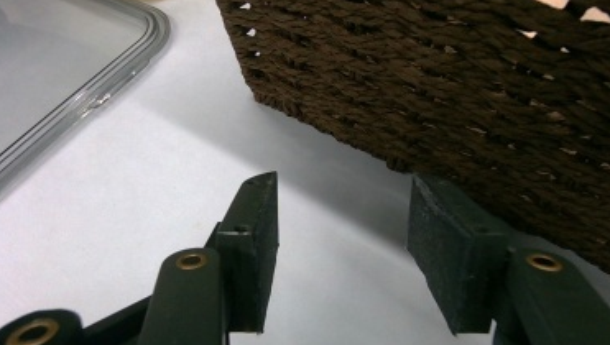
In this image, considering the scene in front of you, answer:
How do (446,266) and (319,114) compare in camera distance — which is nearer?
(446,266)

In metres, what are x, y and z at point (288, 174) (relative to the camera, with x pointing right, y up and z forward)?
(-0.007, -0.001, 0.161)

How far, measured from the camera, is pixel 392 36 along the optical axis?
10.9 cm

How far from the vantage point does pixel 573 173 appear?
0.351 ft

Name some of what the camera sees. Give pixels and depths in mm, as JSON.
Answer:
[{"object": "brown wicker basket", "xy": [461, 79], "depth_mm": 107}]

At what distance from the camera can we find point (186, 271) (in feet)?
0.211

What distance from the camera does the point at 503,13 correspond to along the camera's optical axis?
8.1cm

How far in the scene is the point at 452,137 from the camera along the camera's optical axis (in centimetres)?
12.4

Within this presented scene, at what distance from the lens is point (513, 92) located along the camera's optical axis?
0.321 ft

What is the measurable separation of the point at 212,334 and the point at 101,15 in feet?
0.830

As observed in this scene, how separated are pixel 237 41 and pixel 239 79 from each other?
0.125 ft

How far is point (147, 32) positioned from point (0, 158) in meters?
0.104

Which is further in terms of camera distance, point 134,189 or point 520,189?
point 134,189

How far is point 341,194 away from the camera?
0.503ft

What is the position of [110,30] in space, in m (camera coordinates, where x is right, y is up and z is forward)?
(-0.121, 0.089, 0.226)

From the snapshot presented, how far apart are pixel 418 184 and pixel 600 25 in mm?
50

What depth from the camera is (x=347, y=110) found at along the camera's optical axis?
5.81 inches

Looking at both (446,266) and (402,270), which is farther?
(402,270)
